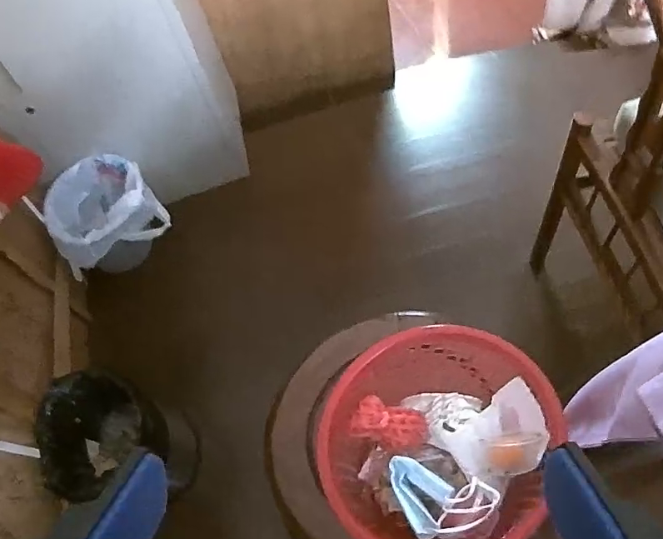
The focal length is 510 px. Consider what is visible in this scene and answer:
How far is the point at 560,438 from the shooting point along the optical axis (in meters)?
0.37

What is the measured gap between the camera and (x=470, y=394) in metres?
0.49

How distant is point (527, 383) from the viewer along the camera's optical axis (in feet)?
1.36

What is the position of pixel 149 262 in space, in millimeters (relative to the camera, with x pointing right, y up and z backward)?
(-463, 25, -1251)

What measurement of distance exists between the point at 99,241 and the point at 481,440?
2.975 feet

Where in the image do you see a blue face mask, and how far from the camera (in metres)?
[416, 497], 0.391 metres

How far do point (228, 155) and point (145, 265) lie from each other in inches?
13.68

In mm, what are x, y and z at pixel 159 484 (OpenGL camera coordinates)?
(-41, -49, -107)

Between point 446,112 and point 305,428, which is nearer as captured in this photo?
point 305,428

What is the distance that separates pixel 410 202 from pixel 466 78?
542 millimetres

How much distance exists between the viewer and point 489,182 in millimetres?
1231

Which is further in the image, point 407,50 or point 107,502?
point 407,50

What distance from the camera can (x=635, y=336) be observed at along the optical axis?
2.239 ft

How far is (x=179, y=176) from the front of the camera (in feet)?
4.14

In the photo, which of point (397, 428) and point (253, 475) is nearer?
point (397, 428)

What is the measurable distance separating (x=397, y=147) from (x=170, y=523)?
3.502 ft

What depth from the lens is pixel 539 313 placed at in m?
1.02

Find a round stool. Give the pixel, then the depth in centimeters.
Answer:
(293,437), 58.8 centimeters

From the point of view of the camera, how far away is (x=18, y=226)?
0.94 metres
